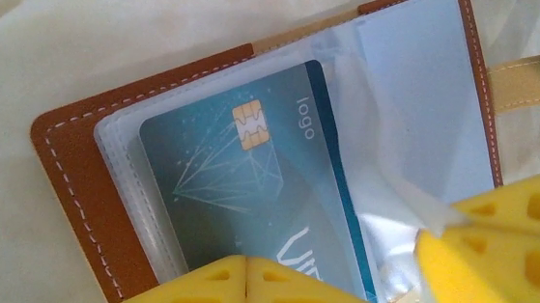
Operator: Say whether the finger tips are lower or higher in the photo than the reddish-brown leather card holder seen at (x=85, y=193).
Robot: lower
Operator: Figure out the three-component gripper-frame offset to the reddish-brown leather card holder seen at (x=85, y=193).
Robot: left: 3.6 cm, up: 2.3 cm and forward: 0.2 cm
